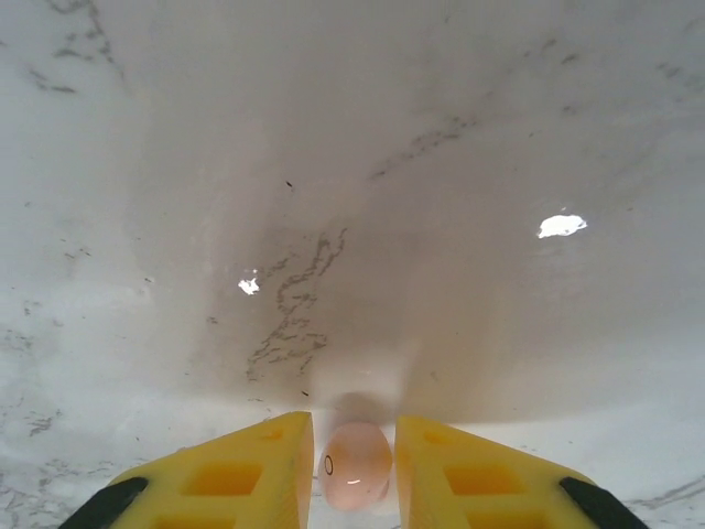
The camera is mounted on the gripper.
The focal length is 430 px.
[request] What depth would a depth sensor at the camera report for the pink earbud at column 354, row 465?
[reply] 90 mm
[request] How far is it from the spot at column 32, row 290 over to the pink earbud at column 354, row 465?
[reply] 77 mm
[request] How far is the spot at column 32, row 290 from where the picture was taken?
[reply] 90 mm
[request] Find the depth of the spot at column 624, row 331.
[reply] 80 mm
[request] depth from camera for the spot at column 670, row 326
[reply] 78 mm
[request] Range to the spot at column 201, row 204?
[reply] 76 mm
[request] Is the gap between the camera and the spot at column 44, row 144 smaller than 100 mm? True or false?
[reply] true
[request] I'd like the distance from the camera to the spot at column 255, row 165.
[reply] 71 mm
